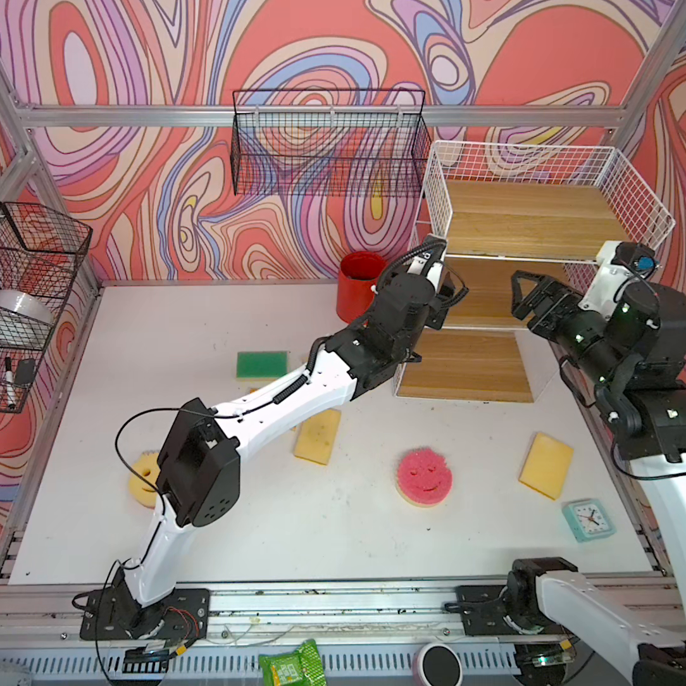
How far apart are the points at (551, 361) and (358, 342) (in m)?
0.707
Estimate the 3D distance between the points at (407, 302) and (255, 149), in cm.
60.6
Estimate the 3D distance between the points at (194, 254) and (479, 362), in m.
0.752
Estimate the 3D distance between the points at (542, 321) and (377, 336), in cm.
20.4
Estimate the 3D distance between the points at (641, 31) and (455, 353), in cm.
69.5
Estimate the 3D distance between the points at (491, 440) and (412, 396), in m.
0.179
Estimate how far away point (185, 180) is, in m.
1.057
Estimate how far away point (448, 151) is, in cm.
102.3
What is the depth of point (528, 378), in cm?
103.9
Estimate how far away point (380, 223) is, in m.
1.159
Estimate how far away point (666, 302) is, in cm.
45.6
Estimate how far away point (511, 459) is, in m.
0.916
